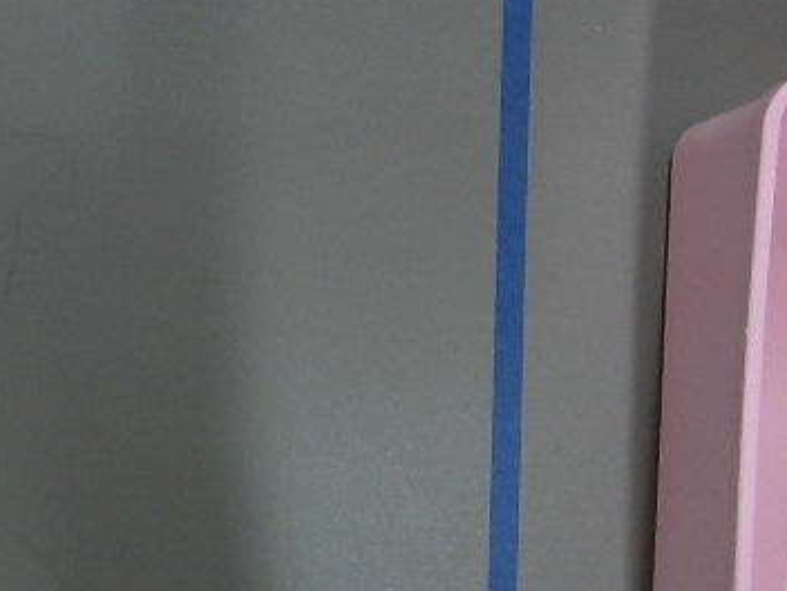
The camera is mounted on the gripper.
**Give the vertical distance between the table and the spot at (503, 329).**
0.0 cm.

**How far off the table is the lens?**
35.1 cm.

